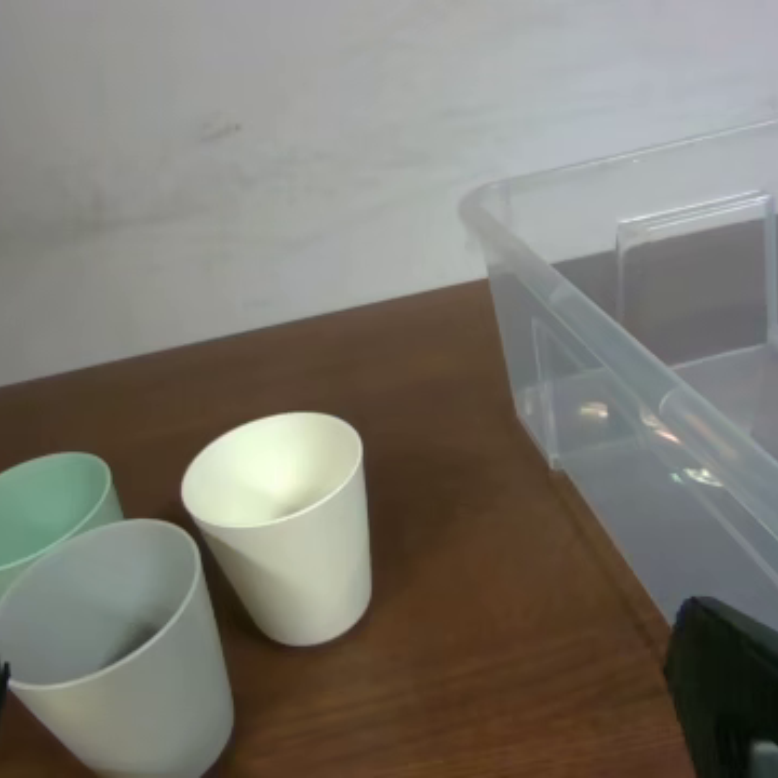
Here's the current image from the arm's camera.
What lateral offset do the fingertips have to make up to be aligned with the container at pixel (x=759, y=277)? Right: 0.246 meters
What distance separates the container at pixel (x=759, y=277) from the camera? 0.411 meters
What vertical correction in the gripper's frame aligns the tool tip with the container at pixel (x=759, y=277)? Down: 0.049 meters
